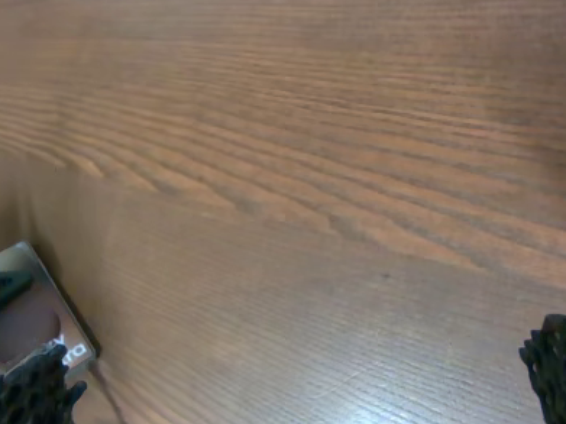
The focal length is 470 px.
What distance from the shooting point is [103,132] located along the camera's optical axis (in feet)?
1.503

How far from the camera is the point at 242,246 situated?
13.86 inches

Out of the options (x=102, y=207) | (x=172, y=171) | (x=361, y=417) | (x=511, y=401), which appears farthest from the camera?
(x=102, y=207)

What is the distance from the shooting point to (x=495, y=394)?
254mm

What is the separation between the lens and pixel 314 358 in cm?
30.8

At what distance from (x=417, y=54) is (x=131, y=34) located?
299 millimetres

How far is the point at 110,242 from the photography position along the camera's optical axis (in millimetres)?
422

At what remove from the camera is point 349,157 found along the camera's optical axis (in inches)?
12.79

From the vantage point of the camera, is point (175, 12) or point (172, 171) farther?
point (175, 12)

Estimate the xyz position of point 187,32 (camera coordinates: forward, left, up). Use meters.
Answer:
(0.429, 0.088, 0.166)

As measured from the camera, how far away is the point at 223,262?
35.8 cm

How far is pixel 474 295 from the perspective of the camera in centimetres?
26.9

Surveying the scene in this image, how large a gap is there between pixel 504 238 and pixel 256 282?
166mm

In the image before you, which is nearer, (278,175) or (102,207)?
(278,175)

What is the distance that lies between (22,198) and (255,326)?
0.324 m

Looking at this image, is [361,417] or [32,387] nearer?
[32,387]

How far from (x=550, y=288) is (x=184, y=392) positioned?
0.841ft

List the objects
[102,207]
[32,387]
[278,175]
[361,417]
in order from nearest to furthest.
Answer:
[32,387]
[361,417]
[278,175]
[102,207]

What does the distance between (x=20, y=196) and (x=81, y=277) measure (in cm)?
14.5

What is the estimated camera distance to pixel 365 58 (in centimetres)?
33.4

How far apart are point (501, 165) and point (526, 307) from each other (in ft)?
0.269

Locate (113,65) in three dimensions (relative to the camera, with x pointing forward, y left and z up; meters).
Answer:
(0.472, 0.172, 0.149)

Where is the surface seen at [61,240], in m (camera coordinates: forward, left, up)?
(0.456, 0.216, -0.028)
